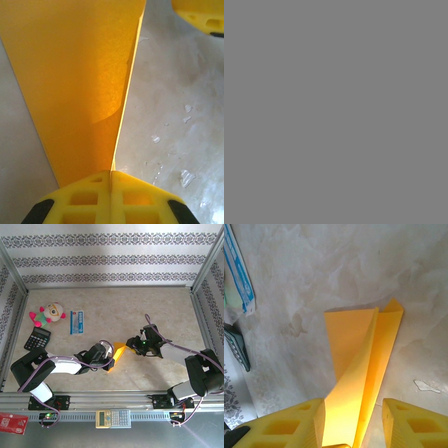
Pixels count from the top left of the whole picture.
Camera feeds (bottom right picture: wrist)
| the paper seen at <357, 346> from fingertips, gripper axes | Right by 4mm, up by 2mm, forward by 63mm. |
